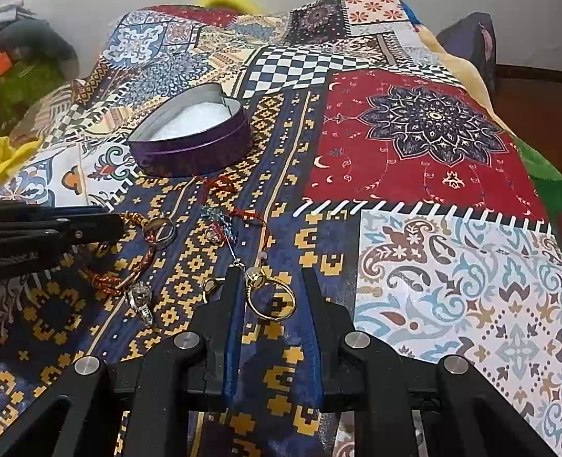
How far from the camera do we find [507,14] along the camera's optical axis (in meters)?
1.03

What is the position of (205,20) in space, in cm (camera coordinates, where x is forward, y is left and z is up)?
(63.0, 17.4, 48.3)

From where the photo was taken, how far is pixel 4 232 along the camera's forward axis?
0.363ft

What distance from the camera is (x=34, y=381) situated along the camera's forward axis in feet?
0.40

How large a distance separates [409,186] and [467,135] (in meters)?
0.08

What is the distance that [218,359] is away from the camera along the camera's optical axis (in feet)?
0.24

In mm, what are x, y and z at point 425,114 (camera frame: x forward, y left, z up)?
(225, -114, 87)

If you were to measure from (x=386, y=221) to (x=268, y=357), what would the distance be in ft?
0.28

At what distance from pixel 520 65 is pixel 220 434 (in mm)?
1971

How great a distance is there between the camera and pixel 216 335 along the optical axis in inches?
3.23

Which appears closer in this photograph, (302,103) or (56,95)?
(302,103)

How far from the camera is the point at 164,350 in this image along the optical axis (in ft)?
0.24

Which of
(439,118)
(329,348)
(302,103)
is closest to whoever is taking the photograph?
(329,348)

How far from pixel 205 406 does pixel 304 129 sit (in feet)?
0.73

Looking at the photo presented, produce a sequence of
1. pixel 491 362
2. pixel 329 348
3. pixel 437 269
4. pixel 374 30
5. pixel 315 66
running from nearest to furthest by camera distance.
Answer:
pixel 329 348 → pixel 491 362 → pixel 437 269 → pixel 315 66 → pixel 374 30

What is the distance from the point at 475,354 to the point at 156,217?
203 millimetres

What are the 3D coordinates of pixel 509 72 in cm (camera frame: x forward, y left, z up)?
(127.9, -125.7, 79.7)

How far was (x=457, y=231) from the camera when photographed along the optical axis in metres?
0.15

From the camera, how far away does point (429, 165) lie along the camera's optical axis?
0.19 m

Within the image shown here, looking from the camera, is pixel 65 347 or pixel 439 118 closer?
pixel 65 347

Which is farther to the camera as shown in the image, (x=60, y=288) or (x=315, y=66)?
(x=315, y=66)

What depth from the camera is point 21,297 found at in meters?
0.15

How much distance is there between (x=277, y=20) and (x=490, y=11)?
1192mm
